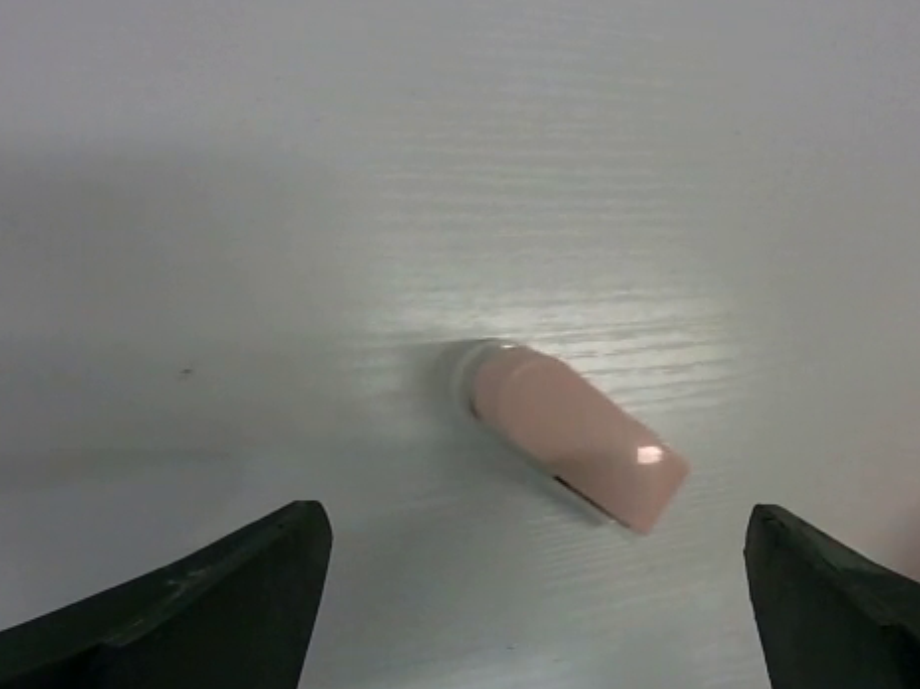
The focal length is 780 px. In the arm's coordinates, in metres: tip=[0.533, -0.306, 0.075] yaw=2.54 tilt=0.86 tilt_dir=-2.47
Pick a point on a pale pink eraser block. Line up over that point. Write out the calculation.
Pale pink eraser block: at (569, 437)
Spot straight below the gripper: (466, 474)
Error right in the picture ≈ 0.018 m
Error up in the picture ≈ 0.012 m
Picture right, in the arm's axes = (cos(yaw), sin(yaw)) = (cos(2.54), sin(2.54)) = (-0.824, 0.566)
Picture up, in the arm's axes = (-sin(yaw), cos(yaw)) = (-0.566, -0.824)
Move = error right * picture right + error up * picture up = 0.018 * (-0.824, 0.566) + 0.012 * (-0.566, -0.824) = (-0.022, 0.000) m
New position = tip + move = (0.533, -0.306) + (-0.022, 0.000) = (0.511, -0.306) m
Distance to move = sqrt((-0.022)^2 + 0.000^2) = 0.022 m
Lined up before moving (within 0.02 m)? 0.022 >= 0.02, so no
